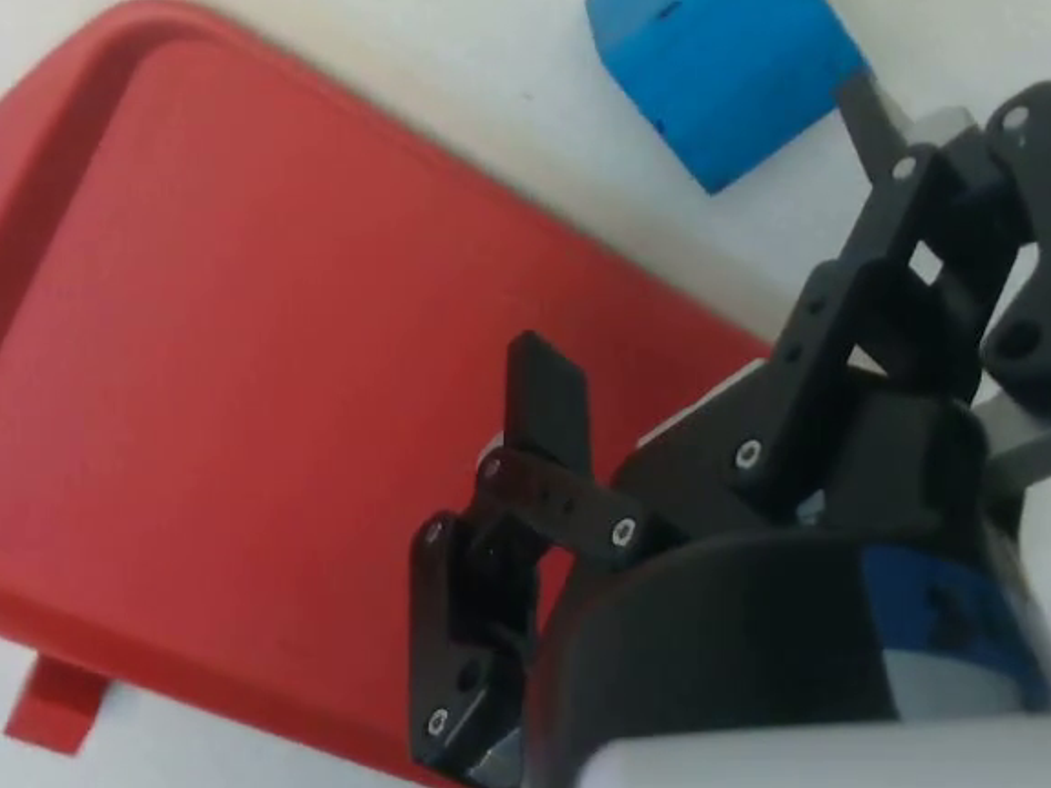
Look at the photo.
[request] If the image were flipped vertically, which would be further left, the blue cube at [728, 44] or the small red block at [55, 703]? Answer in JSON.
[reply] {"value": "the small red block"}
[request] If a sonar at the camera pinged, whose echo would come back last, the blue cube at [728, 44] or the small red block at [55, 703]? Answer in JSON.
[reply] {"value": "the small red block"}
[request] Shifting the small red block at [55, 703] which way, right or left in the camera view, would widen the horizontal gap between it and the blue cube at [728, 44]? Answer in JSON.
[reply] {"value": "left"}
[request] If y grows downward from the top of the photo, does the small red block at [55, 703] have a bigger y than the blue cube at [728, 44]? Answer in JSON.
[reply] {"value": "yes"}
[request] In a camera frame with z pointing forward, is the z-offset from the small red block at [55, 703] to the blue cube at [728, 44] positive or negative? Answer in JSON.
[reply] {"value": "negative"}
